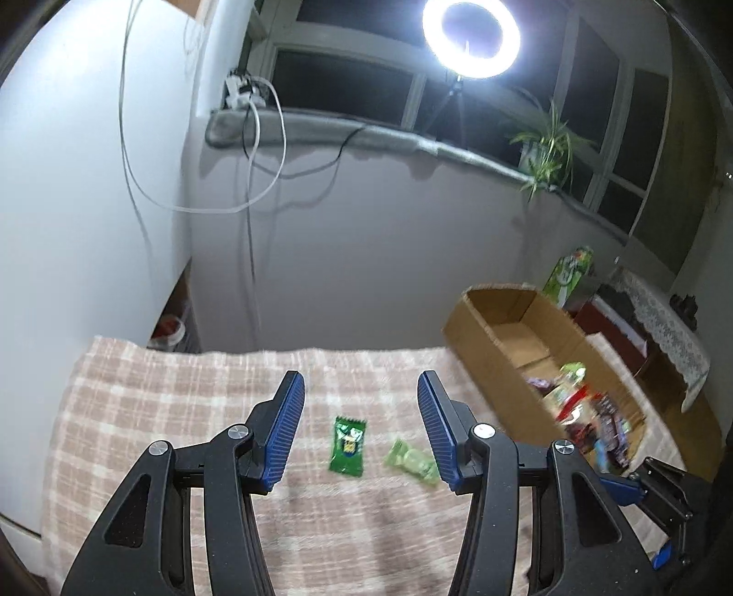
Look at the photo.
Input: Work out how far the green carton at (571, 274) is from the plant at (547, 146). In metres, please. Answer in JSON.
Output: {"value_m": 0.439}
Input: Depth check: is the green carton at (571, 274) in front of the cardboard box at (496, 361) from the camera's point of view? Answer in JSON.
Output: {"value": false}
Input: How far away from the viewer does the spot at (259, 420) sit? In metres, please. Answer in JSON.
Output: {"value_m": 0.083}
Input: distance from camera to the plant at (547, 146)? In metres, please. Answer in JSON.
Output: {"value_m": 0.526}
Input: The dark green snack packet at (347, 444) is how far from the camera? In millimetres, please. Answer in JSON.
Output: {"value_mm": 192}
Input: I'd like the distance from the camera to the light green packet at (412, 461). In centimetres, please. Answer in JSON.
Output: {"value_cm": 19.0}
